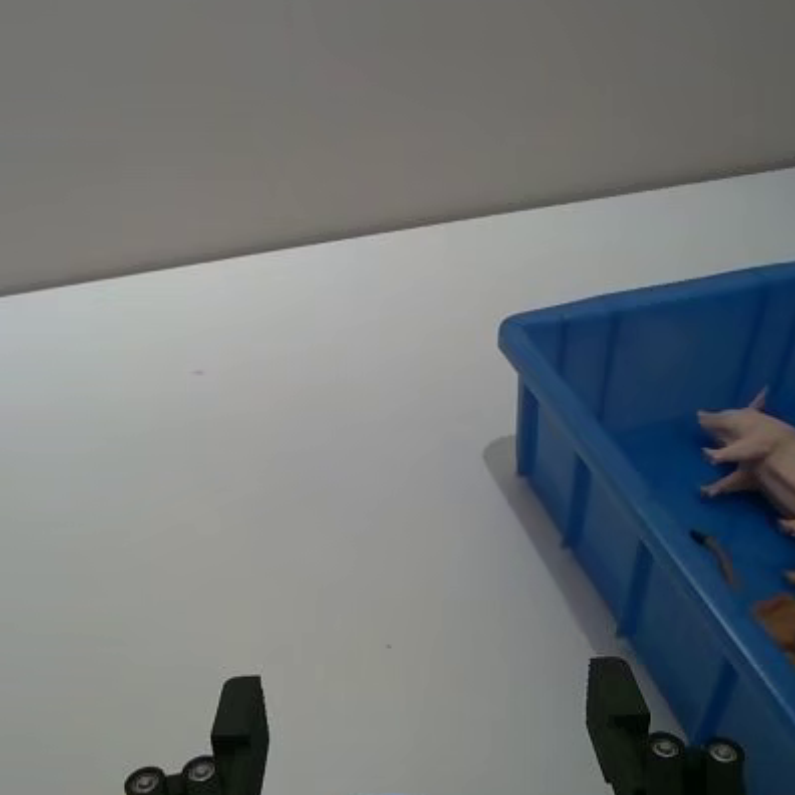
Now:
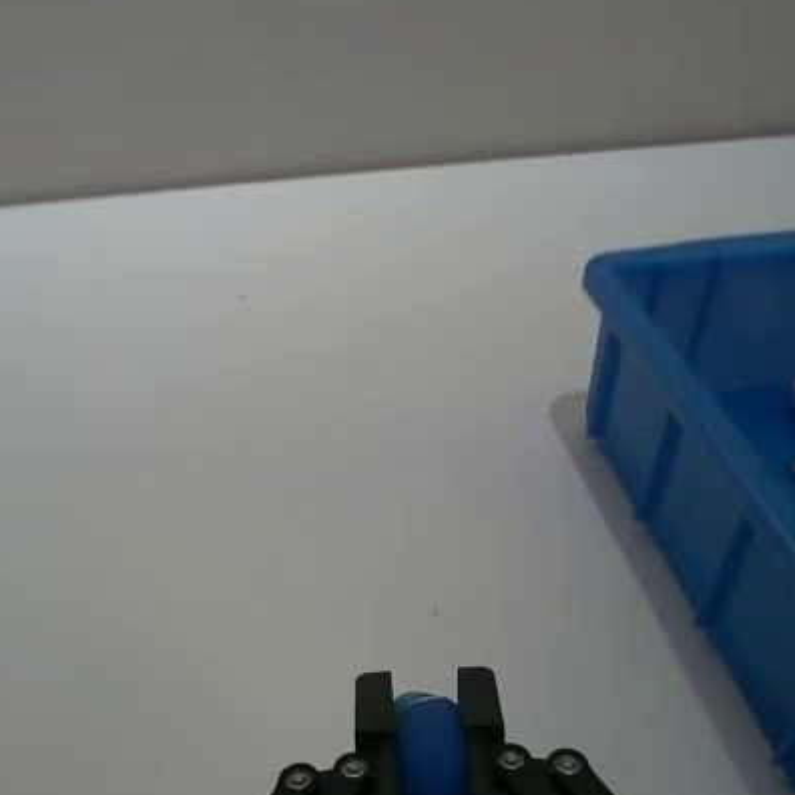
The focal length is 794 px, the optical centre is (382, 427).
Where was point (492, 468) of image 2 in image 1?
[435, 511]
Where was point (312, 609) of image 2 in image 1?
[278, 652]
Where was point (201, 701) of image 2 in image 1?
[184, 743]
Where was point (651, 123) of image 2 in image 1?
[566, 179]
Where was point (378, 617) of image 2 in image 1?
[338, 654]
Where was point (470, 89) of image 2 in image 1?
[397, 160]
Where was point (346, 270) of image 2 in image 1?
[293, 336]
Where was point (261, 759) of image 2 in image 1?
hidden
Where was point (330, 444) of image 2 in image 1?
[286, 500]
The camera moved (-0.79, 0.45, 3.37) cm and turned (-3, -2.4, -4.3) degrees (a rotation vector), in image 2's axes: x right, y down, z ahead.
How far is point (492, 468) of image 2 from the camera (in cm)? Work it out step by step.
In image 1: (435, 511)
Lens distortion: small
Without the rotation = (435, 511) rotated by (3, 2.4, 4.3) degrees = (463, 474)
Parallax in x = 463 - 492 = -29 px
Pixels from centre = 463 - 382 = 81 px
Depth = (focal length × move right - pixels from centre × move ahead) / parallax = (794 × (-0.79) - 81 × 3.37) / (-29) = (-627.26 - 272.97) / (-29) = -900.23 / (-29) = 31.0 cm
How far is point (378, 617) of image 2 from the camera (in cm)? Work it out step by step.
In image 1: (338, 654)
Lens distortion: small
Without the rotation = (338, 654) rotated by (3, 2.4, 4.3) degrees = (357, 607)
Parallax in x = 357 - 378 = -21 px
Pixels from centre = 357 - 382 = -25 px
Depth = (focal length × move right - pixels from centre × move ahead) / parallax = (794 × (-0.79) - (-25) × 3.37) / (-21) = (-627.26 - (-84.25)) / (-21) = -543.01 / (-21) = 25.9 cm
